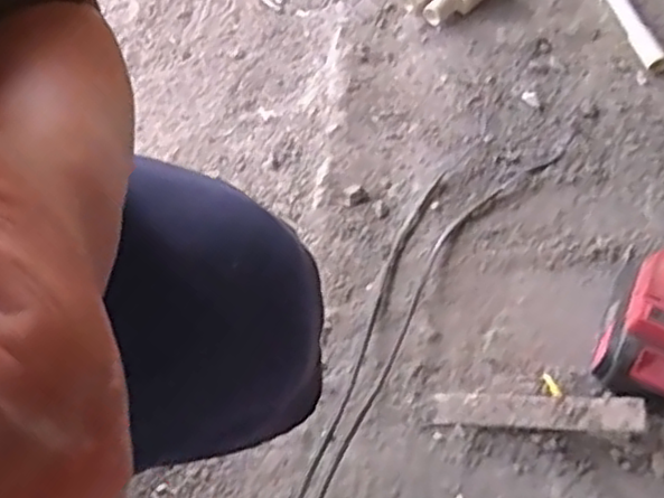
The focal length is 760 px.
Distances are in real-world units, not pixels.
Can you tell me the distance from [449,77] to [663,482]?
1.467 feet

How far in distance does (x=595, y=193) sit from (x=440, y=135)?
0.529ft

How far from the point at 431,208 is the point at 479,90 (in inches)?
6.47

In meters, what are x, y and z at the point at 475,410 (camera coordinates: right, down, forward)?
(0.116, 0.130, 0.649)

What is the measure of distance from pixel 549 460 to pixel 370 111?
1.288ft

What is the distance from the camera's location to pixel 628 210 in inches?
29.69

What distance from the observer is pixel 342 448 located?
2.125ft

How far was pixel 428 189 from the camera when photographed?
0.774 metres

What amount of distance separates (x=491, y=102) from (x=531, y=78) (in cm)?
5.5

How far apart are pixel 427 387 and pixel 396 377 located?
0.087ft

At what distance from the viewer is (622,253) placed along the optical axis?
0.729 meters

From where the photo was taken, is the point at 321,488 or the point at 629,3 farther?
the point at 629,3

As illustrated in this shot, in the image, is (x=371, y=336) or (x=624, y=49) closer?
(x=371, y=336)

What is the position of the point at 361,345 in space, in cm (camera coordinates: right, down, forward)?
(2.5, 8.3, 68.5)

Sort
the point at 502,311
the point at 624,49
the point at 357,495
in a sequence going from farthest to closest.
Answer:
1. the point at 624,49
2. the point at 502,311
3. the point at 357,495

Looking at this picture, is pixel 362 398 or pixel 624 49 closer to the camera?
pixel 362 398

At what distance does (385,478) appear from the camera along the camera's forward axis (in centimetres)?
63.5

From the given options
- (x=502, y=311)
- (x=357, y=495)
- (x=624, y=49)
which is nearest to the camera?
(x=357, y=495)

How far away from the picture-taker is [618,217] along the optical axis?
2.467ft

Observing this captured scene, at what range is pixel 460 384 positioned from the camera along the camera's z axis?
66.7 centimetres

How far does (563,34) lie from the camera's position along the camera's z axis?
0.869 metres

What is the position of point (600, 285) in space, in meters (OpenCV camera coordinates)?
(0.245, 0.032, 0.722)

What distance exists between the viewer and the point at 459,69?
2.795 ft
